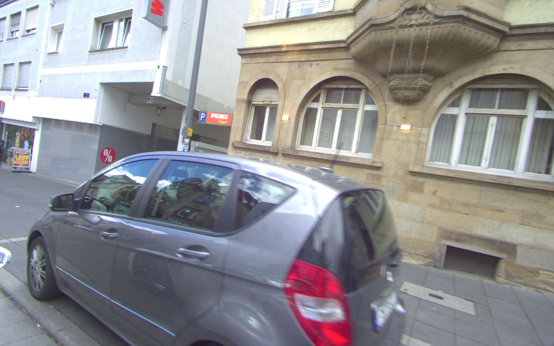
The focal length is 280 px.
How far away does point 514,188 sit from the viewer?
4.84m

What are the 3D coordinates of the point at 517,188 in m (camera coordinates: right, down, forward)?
(4.04, 0.13, 4.81)

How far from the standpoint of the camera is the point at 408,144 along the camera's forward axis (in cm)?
574

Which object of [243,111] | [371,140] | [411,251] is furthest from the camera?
[243,111]

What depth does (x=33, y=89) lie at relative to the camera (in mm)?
14508

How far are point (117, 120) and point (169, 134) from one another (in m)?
4.10

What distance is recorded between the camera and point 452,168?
5.57 m

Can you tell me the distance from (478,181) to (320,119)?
11.5 ft

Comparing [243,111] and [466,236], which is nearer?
[466,236]

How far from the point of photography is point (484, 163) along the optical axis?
211 inches

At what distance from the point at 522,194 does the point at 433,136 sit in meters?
1.77

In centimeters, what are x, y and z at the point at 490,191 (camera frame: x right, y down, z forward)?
(376, 17, 503)

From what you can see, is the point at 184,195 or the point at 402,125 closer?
the point at 184,195

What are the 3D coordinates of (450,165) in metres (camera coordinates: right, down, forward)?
(3.40, -0.29, 5.60)

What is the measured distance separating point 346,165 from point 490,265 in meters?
3.16

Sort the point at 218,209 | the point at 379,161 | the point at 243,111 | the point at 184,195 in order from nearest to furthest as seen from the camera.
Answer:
the point at 184,195 → the point at 218,209 → the point at 379,161 → the point at 243,111

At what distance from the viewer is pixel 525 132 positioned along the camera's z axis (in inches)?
199

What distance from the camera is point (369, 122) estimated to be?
22.7 ft

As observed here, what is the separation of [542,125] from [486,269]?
2.79m

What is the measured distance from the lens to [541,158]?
17.3 ft

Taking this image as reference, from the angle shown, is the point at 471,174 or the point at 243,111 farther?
the point at 243,111

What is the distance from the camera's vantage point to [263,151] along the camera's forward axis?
740 centimetres

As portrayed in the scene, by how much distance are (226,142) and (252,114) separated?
11563 millimetres
